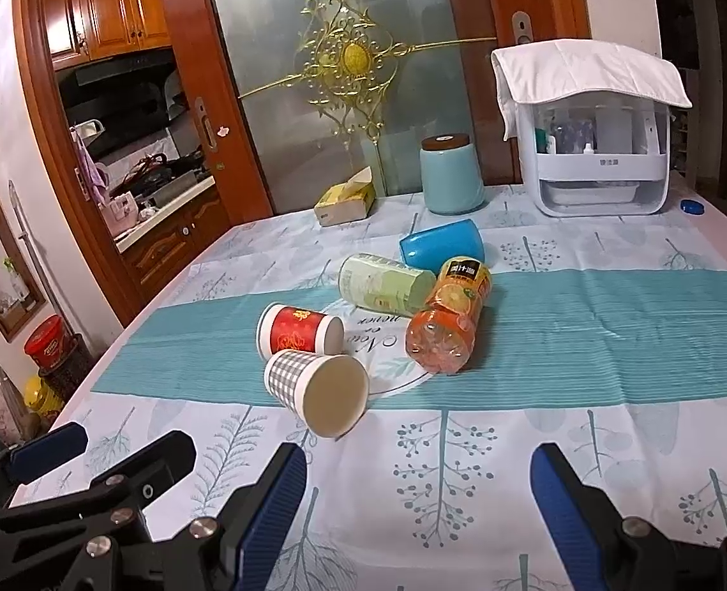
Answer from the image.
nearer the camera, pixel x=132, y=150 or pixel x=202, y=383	pixel x=202, y=383
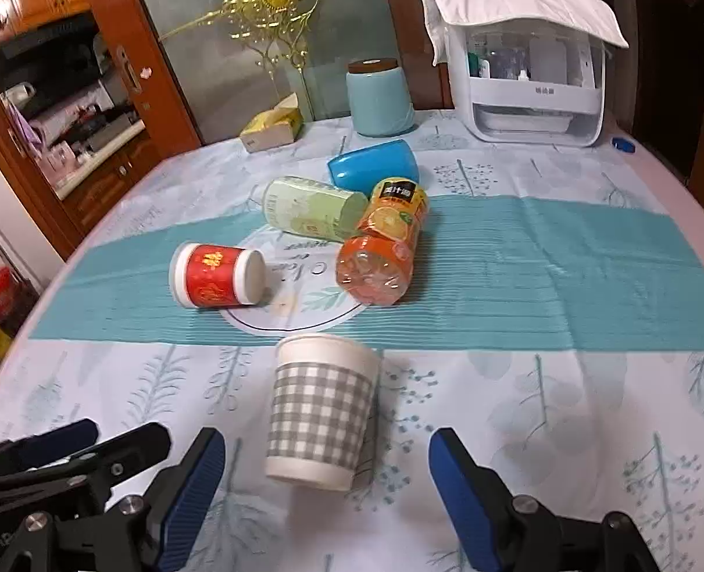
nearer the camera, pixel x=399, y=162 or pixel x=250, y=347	pixel x=250, y=347
